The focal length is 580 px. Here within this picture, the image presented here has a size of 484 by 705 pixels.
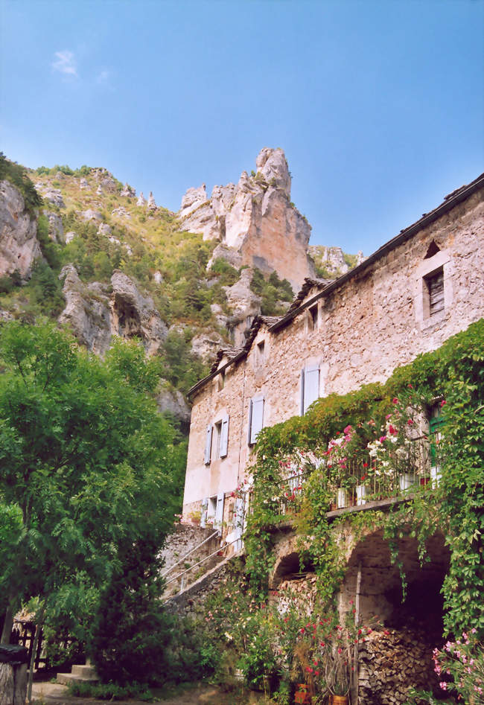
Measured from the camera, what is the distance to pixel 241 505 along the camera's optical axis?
15078mm

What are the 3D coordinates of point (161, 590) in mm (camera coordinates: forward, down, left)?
(11516, 4717, 1584)

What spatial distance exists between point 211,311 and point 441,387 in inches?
1436

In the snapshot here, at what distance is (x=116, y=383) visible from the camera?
1100 centimetres

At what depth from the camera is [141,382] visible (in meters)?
17.1

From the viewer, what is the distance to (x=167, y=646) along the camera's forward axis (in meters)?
11.3

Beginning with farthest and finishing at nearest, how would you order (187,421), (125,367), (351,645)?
1. (187,421)
2. (125,367)
3. (351,645)

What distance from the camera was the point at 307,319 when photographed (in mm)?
15133

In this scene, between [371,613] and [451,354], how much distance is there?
14.6 ft

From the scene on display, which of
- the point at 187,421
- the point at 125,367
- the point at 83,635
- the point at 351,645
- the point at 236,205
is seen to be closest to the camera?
the point at 351,645

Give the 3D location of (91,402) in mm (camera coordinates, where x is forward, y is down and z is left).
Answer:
(9578, 821, 2470)

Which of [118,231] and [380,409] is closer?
[380,409]

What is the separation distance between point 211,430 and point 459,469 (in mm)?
12546

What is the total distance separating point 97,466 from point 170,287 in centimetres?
4283

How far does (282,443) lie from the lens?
11.9 m

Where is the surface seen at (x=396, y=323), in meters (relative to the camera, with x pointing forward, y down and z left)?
(11.87, -0.59, -3.15)

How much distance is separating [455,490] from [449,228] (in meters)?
5.64

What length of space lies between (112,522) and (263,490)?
12.1ft

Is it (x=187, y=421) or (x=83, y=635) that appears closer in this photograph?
(x=83, y=635)

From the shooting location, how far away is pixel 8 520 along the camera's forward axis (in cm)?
892

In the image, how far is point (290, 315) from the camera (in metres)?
15.7

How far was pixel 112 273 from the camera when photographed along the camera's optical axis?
136ft

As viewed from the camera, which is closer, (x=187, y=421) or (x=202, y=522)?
(x=202, y=522)
